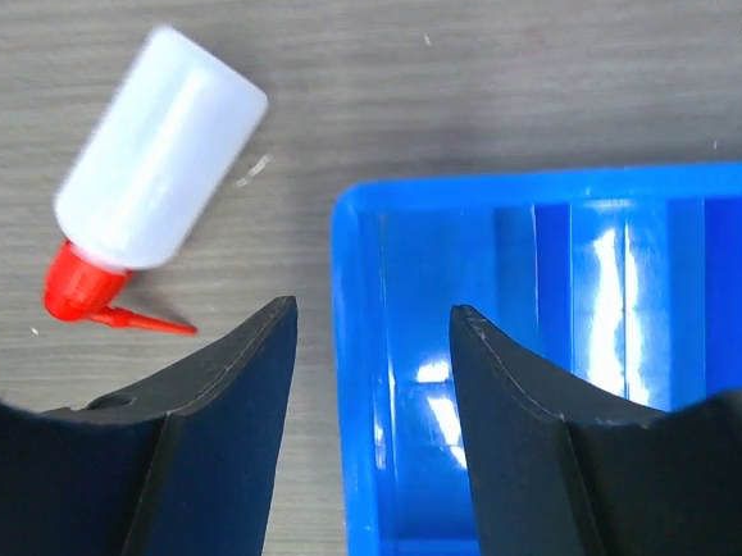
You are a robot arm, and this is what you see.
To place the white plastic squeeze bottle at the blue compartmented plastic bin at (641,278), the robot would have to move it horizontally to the right in the image.
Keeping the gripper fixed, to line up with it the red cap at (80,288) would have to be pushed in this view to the right.
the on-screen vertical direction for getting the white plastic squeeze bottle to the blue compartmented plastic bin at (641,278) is down
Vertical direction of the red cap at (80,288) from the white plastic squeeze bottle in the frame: down
